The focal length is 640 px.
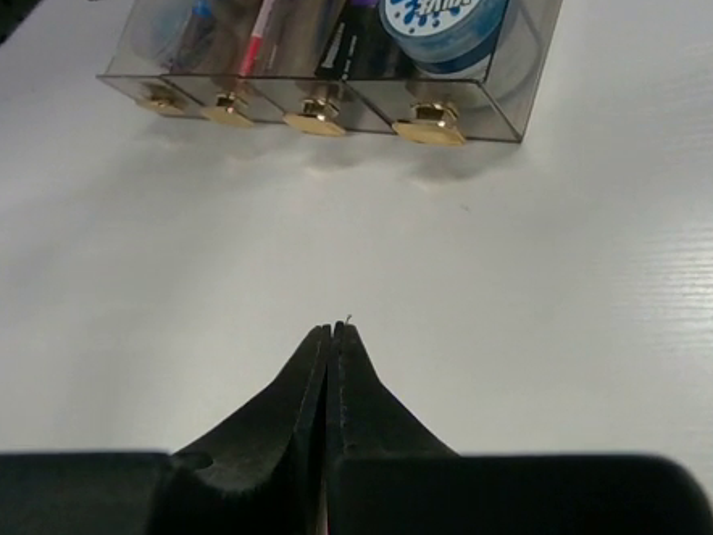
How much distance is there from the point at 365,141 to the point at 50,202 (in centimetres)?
33.4

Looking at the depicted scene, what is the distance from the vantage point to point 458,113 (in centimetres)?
32.8

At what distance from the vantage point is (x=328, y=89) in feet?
1.17

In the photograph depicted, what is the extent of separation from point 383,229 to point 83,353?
0.27 m

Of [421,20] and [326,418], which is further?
[421,20]

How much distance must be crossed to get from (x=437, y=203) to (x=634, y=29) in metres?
0.14

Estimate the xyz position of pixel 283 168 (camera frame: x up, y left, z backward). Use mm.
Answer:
(68, 50, -436)

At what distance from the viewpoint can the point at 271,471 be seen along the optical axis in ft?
0.22

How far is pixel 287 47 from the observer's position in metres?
0.46

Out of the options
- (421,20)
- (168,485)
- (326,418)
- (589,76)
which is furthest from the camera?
(589,76)

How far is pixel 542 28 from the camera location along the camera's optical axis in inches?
13.54

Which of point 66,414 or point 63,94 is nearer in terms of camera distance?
point 66,414

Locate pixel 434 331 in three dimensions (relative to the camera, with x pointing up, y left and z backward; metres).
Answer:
(-0.034, -0.042, -0.342)

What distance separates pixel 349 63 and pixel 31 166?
14.97 inches

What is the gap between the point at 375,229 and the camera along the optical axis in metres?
0.38

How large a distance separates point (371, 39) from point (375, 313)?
17.0cm

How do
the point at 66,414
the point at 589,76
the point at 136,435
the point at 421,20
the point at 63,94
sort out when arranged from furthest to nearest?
the point at 63,94 → the point at 66,414 → the point at 136,435 → the point at 589,76 → the point at 421,20

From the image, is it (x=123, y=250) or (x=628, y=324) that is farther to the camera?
(x=123, y=250)

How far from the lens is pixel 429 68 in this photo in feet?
1.08

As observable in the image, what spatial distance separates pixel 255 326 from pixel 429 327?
0.12m

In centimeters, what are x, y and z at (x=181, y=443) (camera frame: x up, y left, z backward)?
(-11.4, 11.3, -41.4)

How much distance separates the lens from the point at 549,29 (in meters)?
0.35

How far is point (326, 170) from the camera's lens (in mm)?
415
